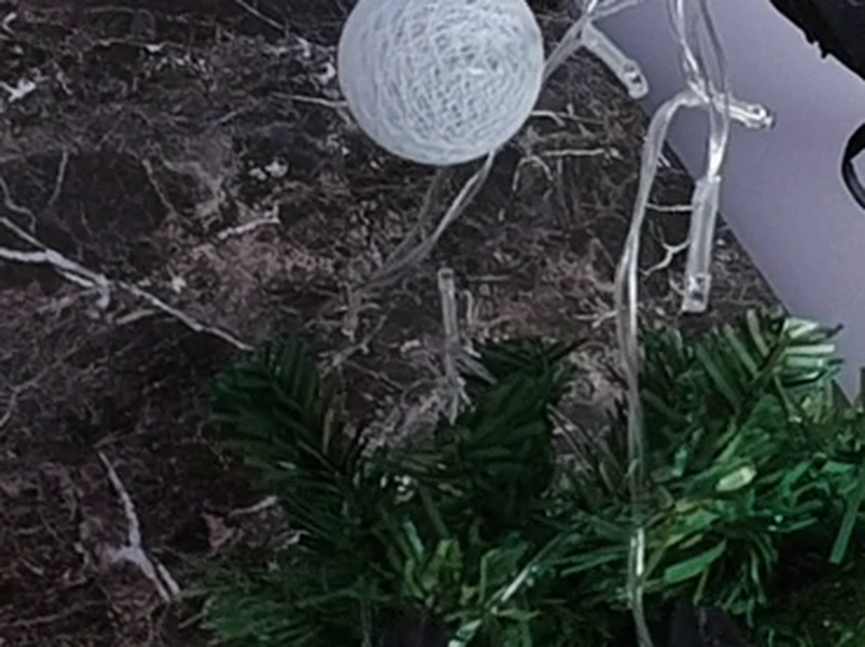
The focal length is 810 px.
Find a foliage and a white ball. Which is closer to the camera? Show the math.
Foliage: pixel (852, 521), depth ≈ 13.1 cm
White ball: pixel (439, 45), depth ≈ 18.7 cm
Depths: 13.1 < 18.7
Closer to the camera: foliage
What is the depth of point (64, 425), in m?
0.29
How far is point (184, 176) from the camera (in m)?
0.41
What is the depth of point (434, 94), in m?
0.19
